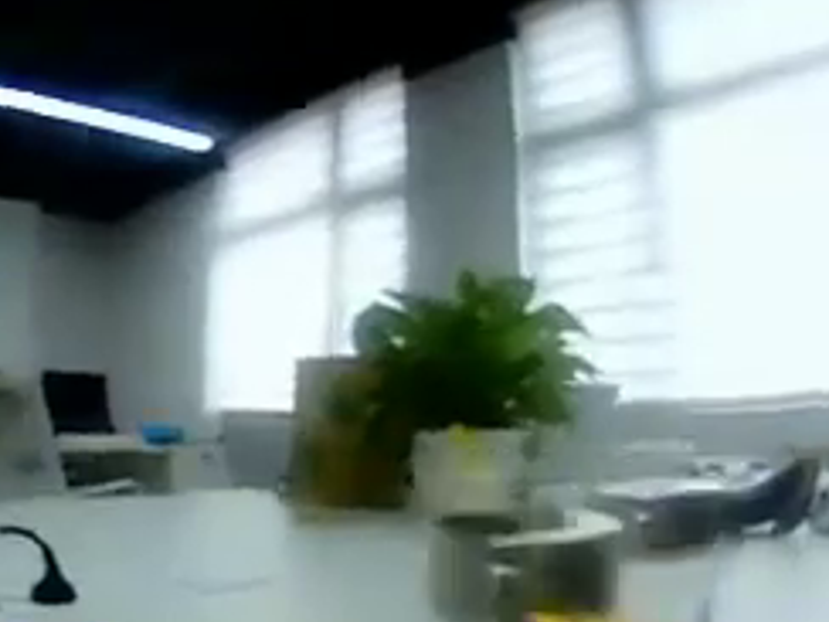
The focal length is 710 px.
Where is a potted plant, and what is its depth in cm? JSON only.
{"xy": [477, 368], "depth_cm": 103.6}
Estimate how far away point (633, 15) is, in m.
2.543
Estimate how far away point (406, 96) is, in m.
3.525
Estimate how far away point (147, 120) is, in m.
4.130
